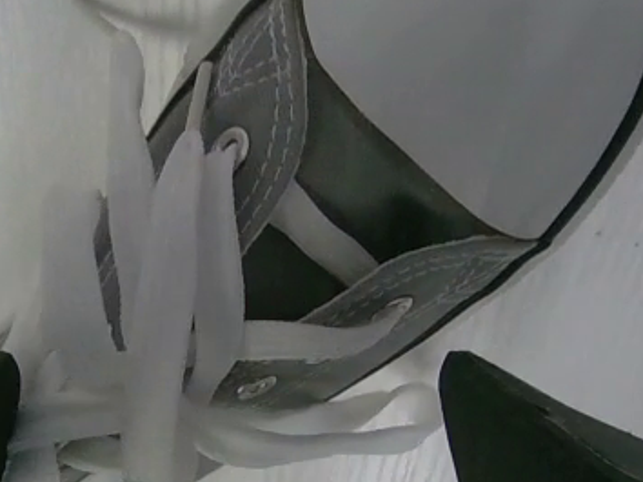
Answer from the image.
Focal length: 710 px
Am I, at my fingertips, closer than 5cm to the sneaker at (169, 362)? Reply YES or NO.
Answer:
YES
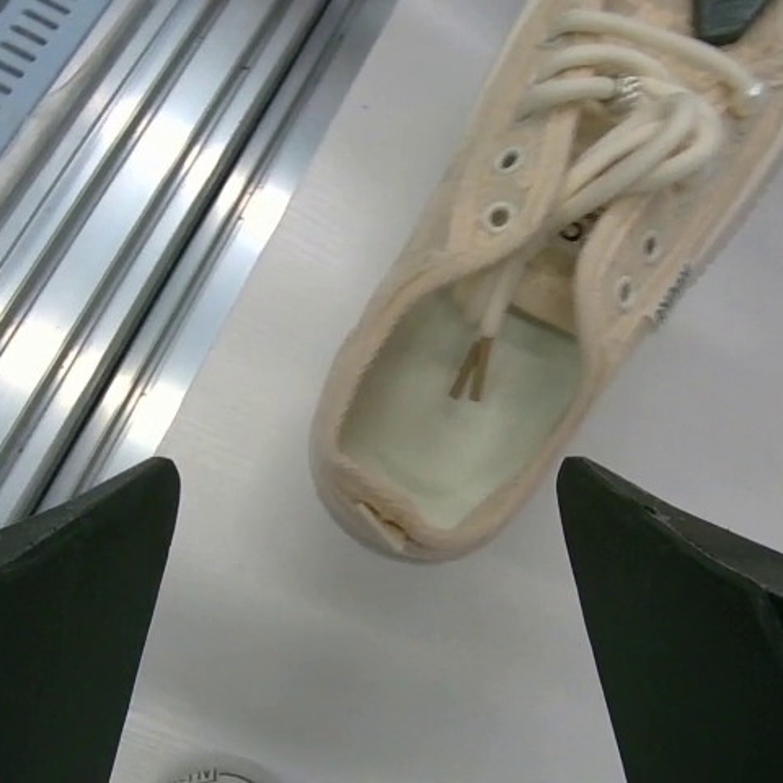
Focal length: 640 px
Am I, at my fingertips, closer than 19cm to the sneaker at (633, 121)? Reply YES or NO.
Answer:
YES
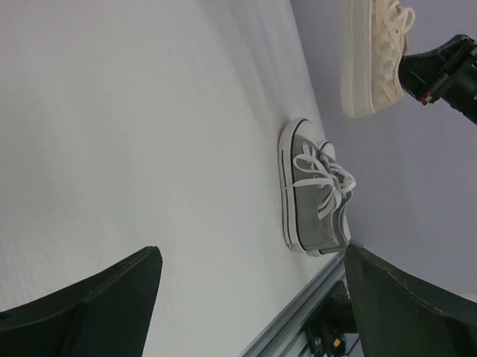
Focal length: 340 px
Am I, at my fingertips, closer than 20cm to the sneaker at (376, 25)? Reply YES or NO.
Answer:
NO
